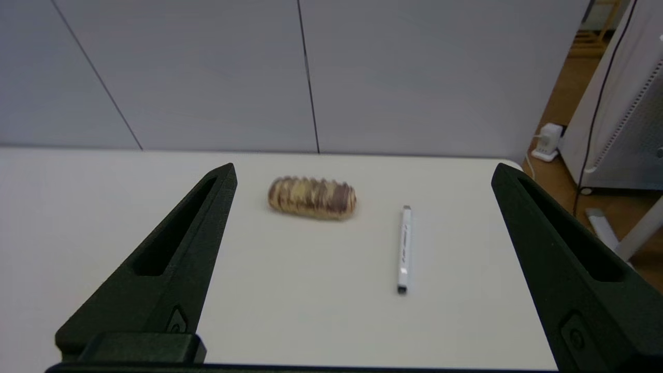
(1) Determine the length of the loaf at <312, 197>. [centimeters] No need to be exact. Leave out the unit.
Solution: 15
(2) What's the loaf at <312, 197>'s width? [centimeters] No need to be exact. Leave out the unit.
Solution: 7
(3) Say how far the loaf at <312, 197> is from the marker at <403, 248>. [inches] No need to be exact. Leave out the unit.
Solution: 7
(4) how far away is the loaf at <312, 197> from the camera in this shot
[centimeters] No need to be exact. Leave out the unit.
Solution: 56
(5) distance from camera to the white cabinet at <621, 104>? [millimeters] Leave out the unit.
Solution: 1274
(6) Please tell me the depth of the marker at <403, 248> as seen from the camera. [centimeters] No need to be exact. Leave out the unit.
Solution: 52
